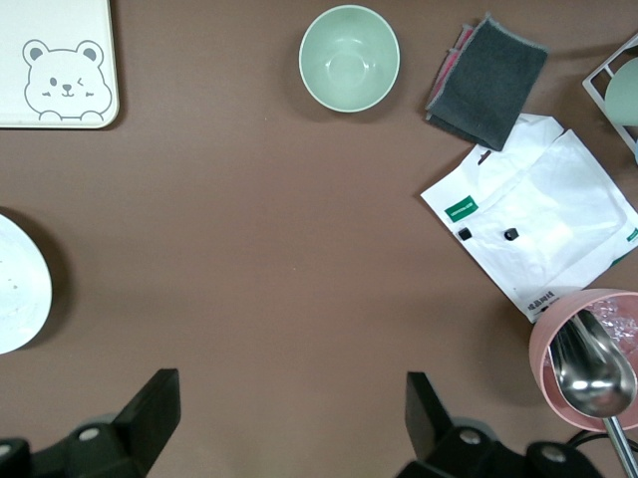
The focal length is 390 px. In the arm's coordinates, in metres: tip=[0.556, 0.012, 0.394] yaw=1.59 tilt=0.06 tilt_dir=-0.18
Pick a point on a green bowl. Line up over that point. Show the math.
Green bowl: at (349, 52)
Where the gripper would land: (314, 234)
Error right in the picture ~ 0.048 m
Error up in the picture ~ 0.238 m
Picture right, in the arm's axes = (cos(yaw), sin(yaw)) = (cos(1.59), sin(1.59)) = (-0.019, 1.000)
Picture up, in the arm's axes = (-sin(yaw), cos(yaw)) = (-1.000, -0.019)
Move = error right * picture right + error up * picture up = 0.048 * (-0.019, 1.000) + 0.238 * (-1.000, -0.019) = (-0.239, 0.043) m
Goal = tip + move = (0.556, 0.012) + (-0.239, 0.043) = (0.317, 0.055) m
Distance to move = sqrt((-0.239)**2 + 0.043**2) = 0.243 m
Lined up to begin with (within 0.02 m)? 0.243 >= 0.02, so no
